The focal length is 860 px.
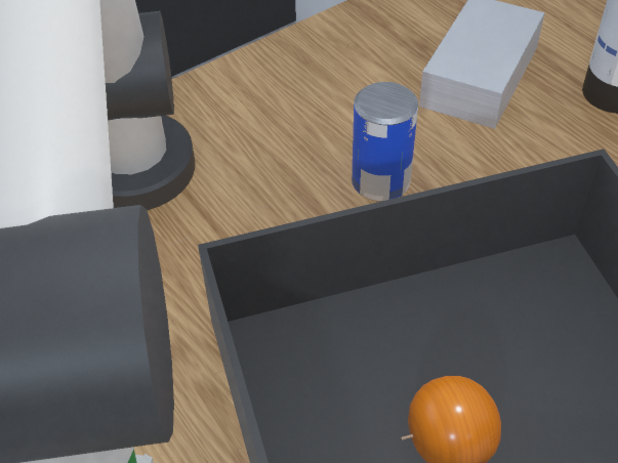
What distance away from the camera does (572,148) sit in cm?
101.0

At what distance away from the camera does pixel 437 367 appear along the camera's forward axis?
81.7cm

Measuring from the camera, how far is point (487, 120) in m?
1.028

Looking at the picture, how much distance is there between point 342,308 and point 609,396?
0.260 m

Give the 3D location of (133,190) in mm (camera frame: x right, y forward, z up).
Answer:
(-190, 931, 45)

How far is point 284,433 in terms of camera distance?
0.775 metres

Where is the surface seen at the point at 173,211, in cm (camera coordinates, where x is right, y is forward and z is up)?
(-15.0, 95.6, 2.2)

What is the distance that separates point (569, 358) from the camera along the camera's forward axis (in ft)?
2.695

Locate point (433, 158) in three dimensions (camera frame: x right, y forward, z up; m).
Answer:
(0.144, 1.003, 0.085)

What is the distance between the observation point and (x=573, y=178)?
84.7 centimetres

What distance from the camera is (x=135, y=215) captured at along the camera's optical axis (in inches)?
14.35

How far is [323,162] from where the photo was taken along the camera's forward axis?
1.002 m

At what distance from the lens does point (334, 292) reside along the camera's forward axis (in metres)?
0.871

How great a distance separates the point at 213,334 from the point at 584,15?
2.272ft
